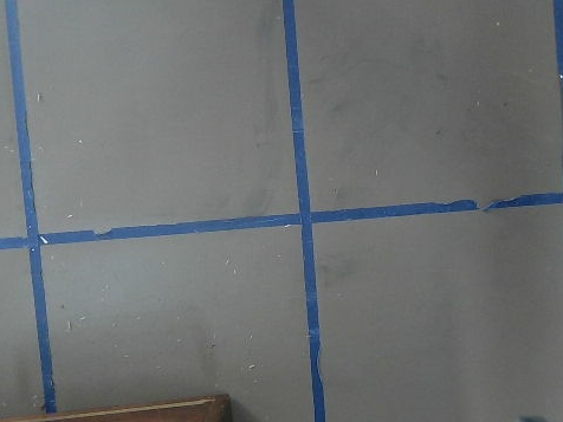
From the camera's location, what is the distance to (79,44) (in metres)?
0.496

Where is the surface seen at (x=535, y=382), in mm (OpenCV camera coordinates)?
(233, 158, 489)

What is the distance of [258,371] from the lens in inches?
19.54

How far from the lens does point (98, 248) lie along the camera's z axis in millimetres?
499

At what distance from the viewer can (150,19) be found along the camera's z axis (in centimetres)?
49.4

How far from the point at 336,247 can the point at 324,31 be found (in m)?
0.192

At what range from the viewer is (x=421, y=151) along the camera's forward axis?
489mm

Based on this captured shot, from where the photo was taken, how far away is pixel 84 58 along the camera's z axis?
49.6cm

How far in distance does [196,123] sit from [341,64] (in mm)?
138

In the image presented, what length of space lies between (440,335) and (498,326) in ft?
0.175

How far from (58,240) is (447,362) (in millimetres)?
369

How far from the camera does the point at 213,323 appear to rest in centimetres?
49.7

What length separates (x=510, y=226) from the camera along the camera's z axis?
0.488 meters

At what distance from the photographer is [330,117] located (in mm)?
491

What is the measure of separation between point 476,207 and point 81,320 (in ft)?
1.217

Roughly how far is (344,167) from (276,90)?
3.59 inches

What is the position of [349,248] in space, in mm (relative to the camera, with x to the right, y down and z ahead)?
(61, 34, 492)

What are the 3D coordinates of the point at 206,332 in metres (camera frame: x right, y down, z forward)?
(-0.068, 0.111, 0.497)
